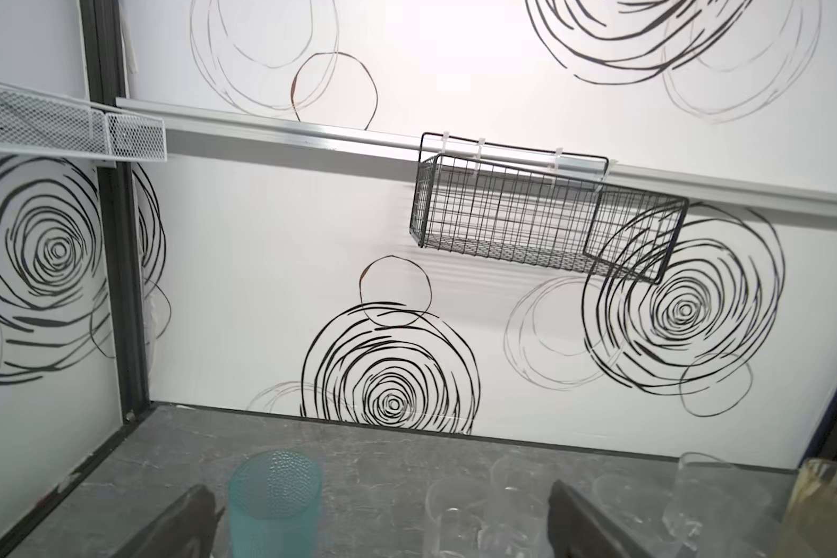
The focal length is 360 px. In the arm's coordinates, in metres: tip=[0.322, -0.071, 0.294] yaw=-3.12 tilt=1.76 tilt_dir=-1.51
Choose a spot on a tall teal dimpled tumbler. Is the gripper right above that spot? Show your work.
Tall teal dimpled tumbler: pixel (277, 482)
Where the gripper would land: below the image
Error right in the image ≈ -0.066 m
Error up in the image ≈ 0.219 m
Image right, in the arm's axes = (cos(yaw), sin(yaw)) = (cos(-3.12), sin(-3.12)) = (-1.000, -0.022)
Image up, in the arm's axes = (-sin(yaw), cos(yaw)) = (0.022, -1.000)
Move = error right × image right + error up × image up = -0.066 × (-1.000, -0.022) + 0.219 × (0.022, -1.000) = (0.071, -0.218) m
Target = tip + move = (0.322, -0.071) + (0.071, -0.218) = (0.393, -0.289) m
Distance to move = √(0.071² + (-0.218)²) = 0.229 m
Lined up (within 0.02 m)? 0.229 ≥ 0.02, so no
